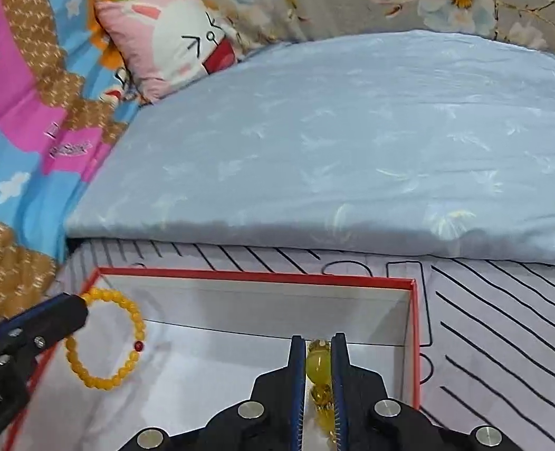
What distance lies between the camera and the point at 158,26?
27.21 inches

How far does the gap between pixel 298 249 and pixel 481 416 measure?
194 mm

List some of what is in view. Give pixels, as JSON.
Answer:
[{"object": "yellow bead bracelet", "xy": [319, 375]}]

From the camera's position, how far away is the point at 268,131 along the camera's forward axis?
41.2 cm

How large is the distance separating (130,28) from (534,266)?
3.028 ft

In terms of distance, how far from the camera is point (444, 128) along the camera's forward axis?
340 mm

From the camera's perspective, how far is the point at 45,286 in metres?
0.350

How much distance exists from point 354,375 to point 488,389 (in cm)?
13.1

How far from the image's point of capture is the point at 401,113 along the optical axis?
39.0 centimetres

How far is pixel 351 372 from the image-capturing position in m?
0.087

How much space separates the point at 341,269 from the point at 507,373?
14.8 centimetres

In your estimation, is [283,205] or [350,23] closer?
[283,205]

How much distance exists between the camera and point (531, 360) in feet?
0.491

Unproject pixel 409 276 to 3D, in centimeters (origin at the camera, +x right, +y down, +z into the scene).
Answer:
(9.9, 3.7, 23.1)

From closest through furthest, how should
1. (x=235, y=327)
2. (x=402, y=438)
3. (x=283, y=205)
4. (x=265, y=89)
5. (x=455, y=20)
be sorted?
(x=402, y=438), (x=235, y=327), (x=283, y=205), (x=265, y=89), (x=455, y=20)

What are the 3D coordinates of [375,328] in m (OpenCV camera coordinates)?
(0.058, 0.061, 0.182)

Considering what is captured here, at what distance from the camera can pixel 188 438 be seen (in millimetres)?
64

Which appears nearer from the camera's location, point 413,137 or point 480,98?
point 413,137
